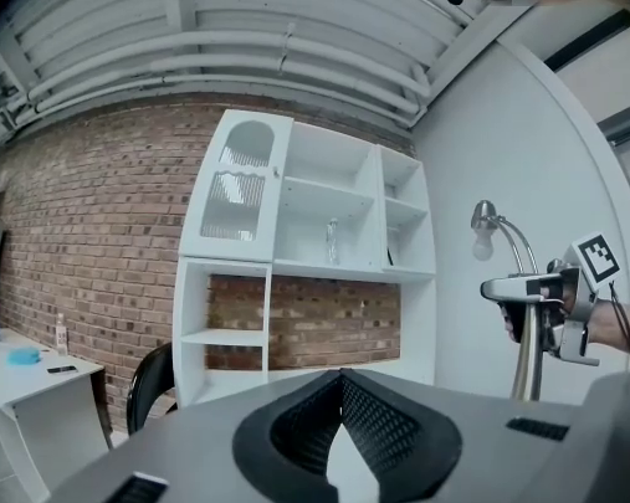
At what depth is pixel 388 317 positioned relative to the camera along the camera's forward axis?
96.7 cm

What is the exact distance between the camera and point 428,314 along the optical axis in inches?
28.99

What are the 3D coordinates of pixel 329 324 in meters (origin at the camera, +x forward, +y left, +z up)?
(0.884, -0.071, -0.365)

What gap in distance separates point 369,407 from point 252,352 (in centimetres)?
86.1

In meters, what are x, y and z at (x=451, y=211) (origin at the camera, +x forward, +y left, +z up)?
(1.019, -0.863, 0.276)

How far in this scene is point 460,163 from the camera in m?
0.962

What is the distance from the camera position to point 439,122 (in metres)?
1.134

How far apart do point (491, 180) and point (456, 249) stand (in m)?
0.447

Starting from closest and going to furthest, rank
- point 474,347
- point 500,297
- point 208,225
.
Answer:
point 500,297 → point 208,225 → point 474,347

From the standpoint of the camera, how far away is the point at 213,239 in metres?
0.559

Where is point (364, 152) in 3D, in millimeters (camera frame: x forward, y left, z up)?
(892, -243, 513)

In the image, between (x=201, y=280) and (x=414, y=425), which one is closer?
(x=414, y=425)

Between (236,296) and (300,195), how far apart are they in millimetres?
530

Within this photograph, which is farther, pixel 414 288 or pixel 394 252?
pixel 394 252

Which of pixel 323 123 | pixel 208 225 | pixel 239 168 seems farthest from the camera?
pixel 323 123

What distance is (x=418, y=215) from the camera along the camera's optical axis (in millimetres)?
854

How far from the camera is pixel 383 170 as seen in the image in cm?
99.2

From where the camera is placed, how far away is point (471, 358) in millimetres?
712

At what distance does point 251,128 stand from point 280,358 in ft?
3.323

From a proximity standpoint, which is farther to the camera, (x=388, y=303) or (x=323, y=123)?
(x=323, y=123)

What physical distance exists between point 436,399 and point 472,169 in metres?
1.334

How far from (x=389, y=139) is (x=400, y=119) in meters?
0.182

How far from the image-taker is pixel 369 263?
759 millimetres
